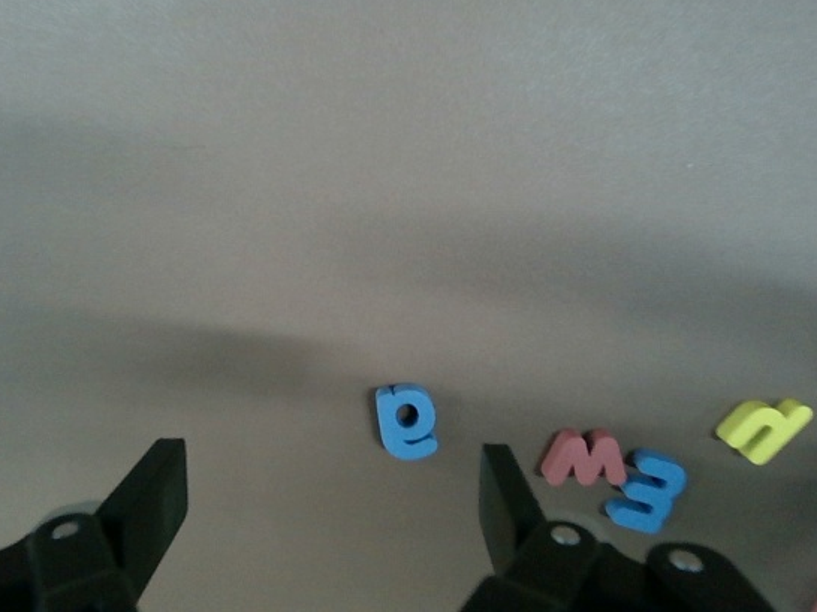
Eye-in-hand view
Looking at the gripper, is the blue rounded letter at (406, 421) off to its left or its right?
right
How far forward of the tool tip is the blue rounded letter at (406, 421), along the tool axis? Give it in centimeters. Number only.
8.5
